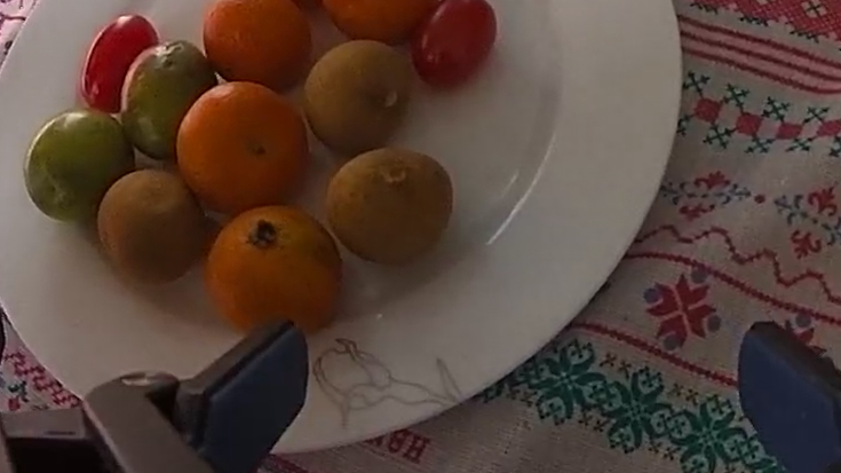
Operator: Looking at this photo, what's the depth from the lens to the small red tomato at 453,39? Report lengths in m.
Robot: 0.215 meters
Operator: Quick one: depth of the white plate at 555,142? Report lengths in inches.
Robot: 8.2 inches
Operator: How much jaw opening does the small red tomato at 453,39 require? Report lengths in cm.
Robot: 1.8 centimeters
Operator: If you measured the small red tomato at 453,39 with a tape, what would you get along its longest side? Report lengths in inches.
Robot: 1.0 inches
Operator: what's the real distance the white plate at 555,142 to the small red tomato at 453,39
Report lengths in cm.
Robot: 3.7 centimeters
